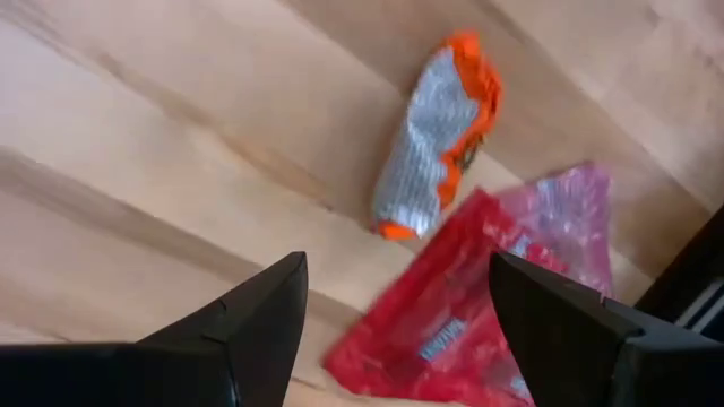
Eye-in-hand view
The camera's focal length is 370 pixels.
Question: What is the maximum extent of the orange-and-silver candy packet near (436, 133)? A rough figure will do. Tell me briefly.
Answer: The longest measurement of the orange-and-silver candy packet near (436, 133) is around 8 cm.

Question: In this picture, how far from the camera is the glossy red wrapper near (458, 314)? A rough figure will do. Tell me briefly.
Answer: The glossy red wrapper near (458, 314) sits 17 cm from the camera.

